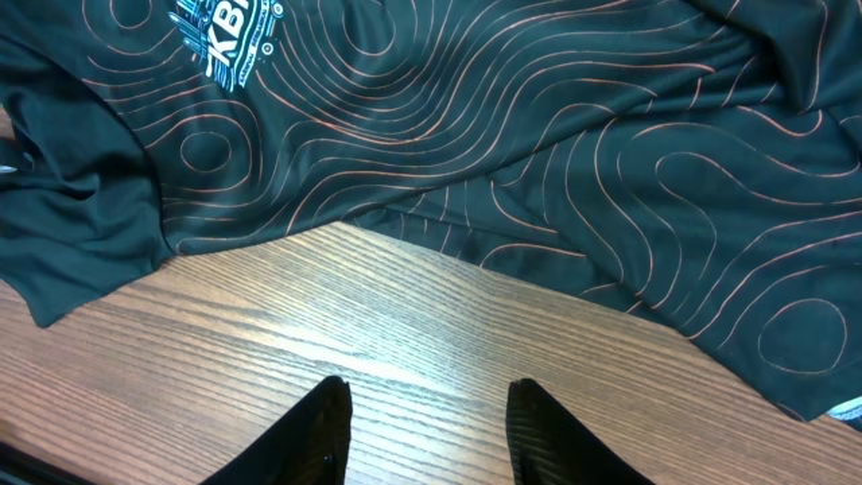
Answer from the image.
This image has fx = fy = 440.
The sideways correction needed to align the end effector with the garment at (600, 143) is 9.6 centimetres right.
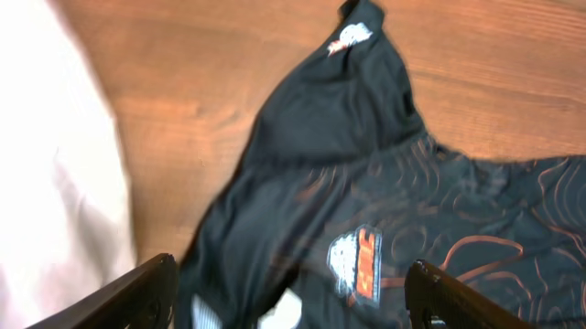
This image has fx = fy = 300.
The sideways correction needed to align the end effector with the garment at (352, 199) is 6.2 centimetres right.
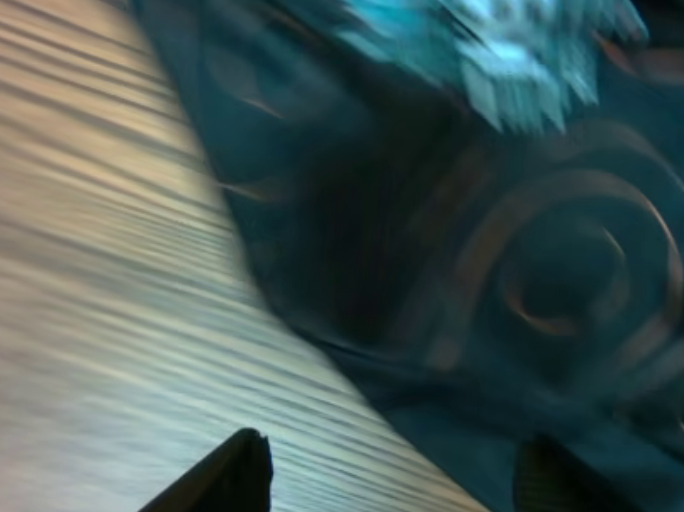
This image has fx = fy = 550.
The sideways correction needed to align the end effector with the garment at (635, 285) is 7.1 centimetres right.
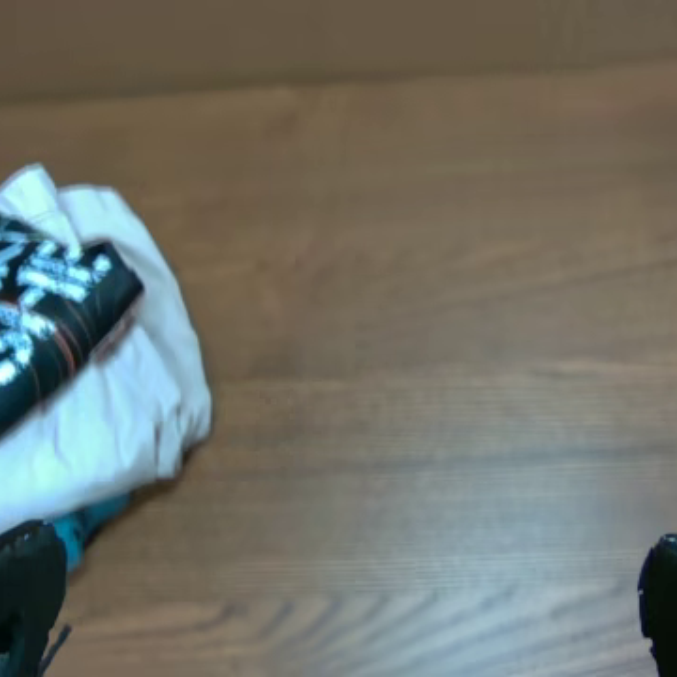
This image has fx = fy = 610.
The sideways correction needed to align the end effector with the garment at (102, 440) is 15.7 centimetres left.
